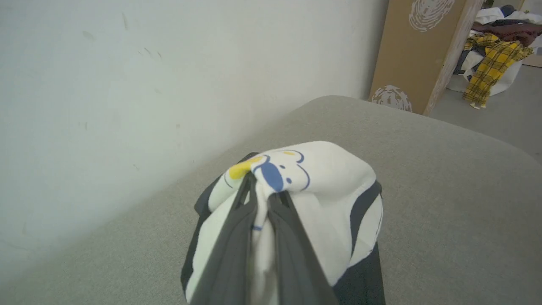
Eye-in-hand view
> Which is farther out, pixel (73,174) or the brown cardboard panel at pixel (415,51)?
the brown cardboard panel at pixel (415,51)
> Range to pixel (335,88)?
86.7 cm
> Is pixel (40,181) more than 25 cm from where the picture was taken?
yes
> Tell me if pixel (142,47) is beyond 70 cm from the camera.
no
